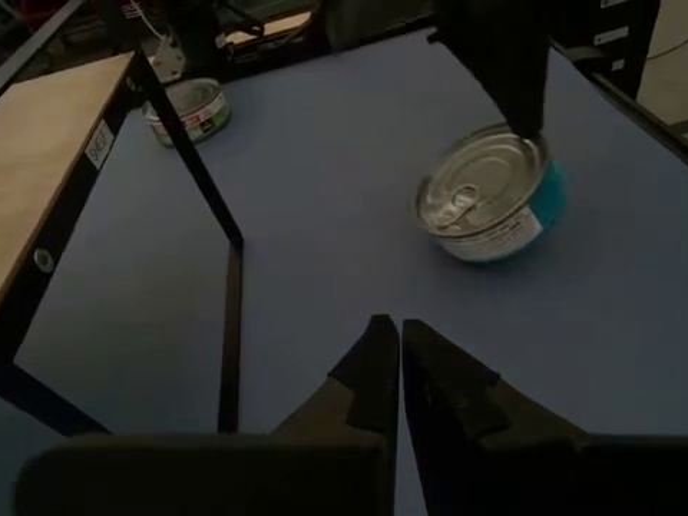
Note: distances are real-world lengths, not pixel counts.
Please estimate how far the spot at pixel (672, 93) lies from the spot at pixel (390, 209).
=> It comes to 199.8 centimeters.
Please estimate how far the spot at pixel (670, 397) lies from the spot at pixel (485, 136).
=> It comes to 17.3 centimeters.
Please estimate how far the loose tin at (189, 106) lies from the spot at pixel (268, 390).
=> It comes to 34.0 centimeters.
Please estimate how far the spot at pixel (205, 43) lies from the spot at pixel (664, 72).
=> It comes to 207.7 centimeters.
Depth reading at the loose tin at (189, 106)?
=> Roughly 48.2 centimeters.
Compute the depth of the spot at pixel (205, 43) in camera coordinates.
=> About 56.4 centimeters from the camera.
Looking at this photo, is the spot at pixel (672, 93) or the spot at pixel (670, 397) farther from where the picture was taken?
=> The spot at pixel (672, 93), I'd say.
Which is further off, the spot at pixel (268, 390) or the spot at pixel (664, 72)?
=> That would be the spot at pixel (664, 72).
